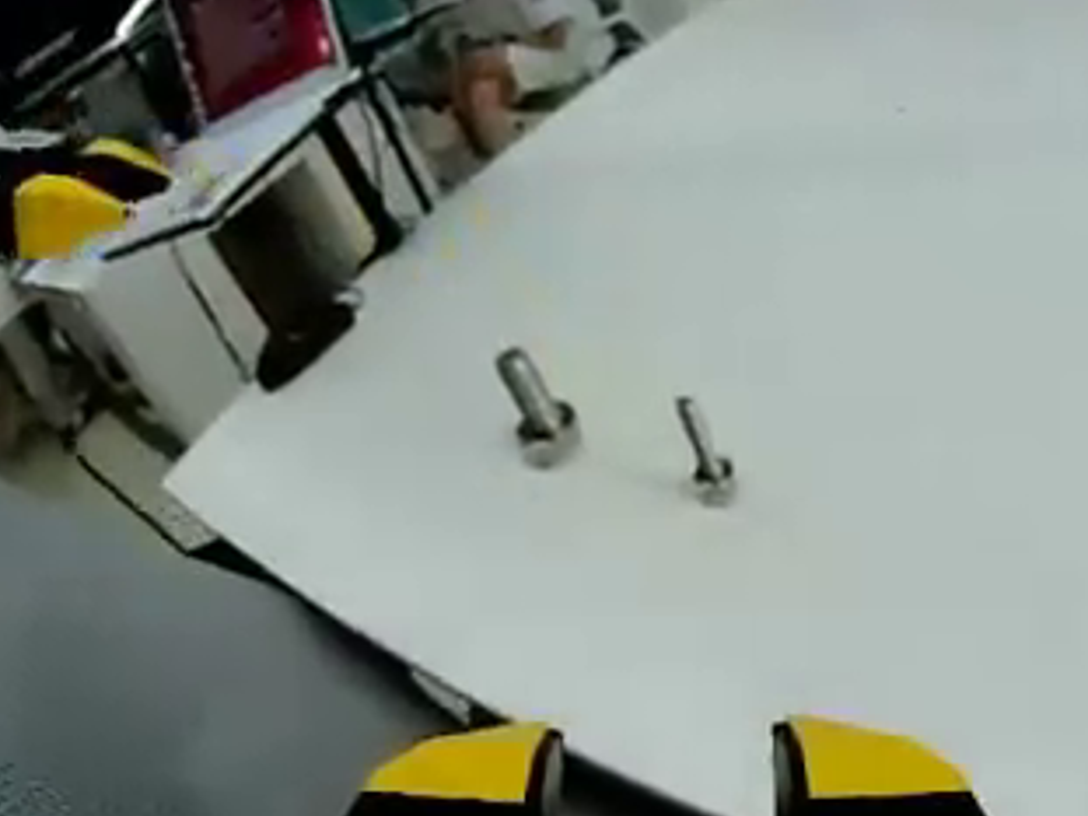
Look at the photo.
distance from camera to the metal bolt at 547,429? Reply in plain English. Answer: In this image, the depth of the metal bolt at 547,429 is roughly 419 mm.
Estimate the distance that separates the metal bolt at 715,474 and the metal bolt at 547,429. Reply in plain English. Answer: The metal bolt at 715,474 and the metal bolt at 547,429 are 110 mm apart.
